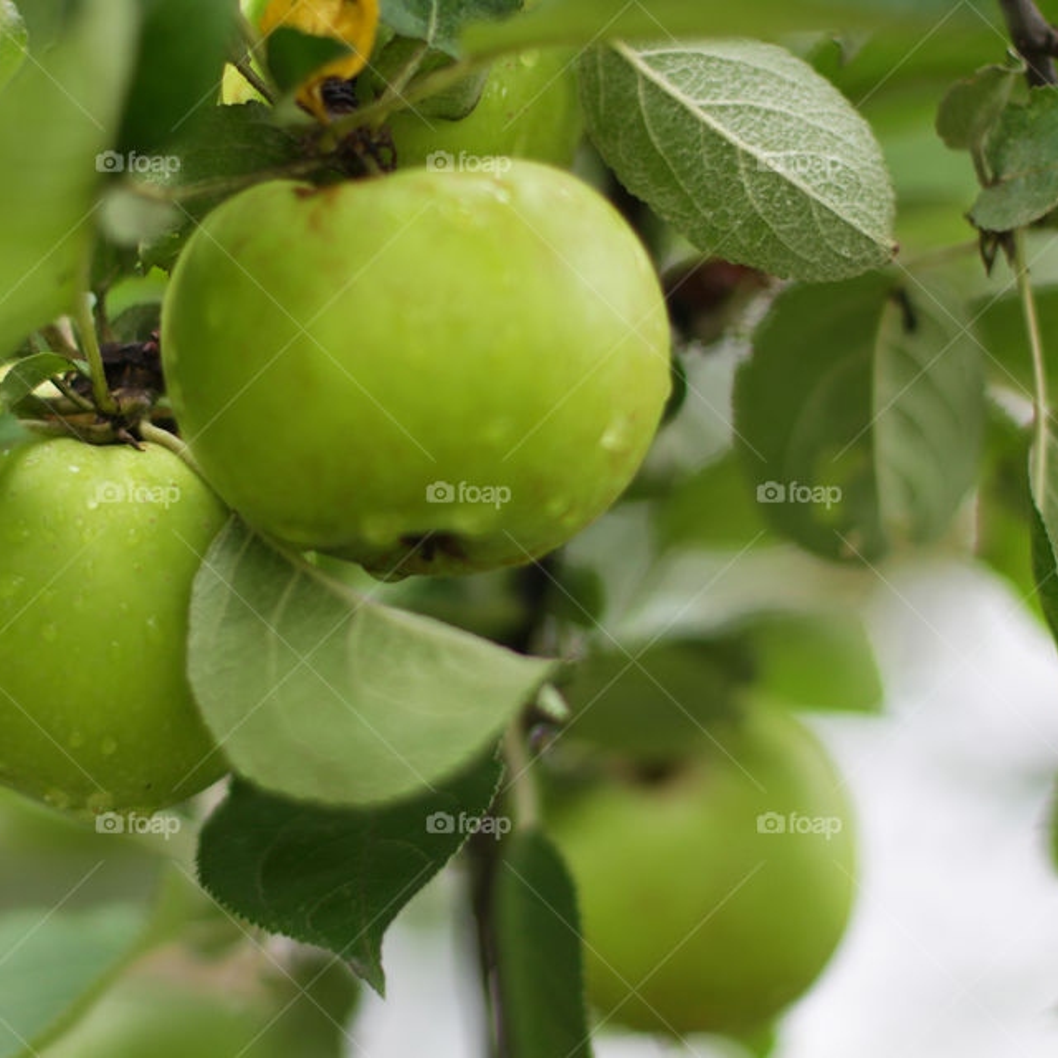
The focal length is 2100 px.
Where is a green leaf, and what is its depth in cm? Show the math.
Position in the image: (338, 680)
Endpoints: (192, 627), (496, 736)
Apparent span = sqrt((496 - 192)^2 + (736 - 627)^2) = 323 px
Actual span: about 4.7 cm
Depth = focal length * actual span / apparent span = 2100 * 4.7 / 323 = 30.6 cm
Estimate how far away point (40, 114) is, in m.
0.26
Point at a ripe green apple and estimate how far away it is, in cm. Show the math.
Position in the image: (419, 361)
Endpoints: (166, 361), (667, 366)
Apparent span = sqrt((667 - 166)^2 + (366 - 361)^2) = 501 px
Actual span: about 7.4 cm
Depth = focal length * actual span / apparent span = 2100 * 7.4 / 501 = 31.0 cm
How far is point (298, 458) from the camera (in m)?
0.31
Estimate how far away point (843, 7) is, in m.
0.26
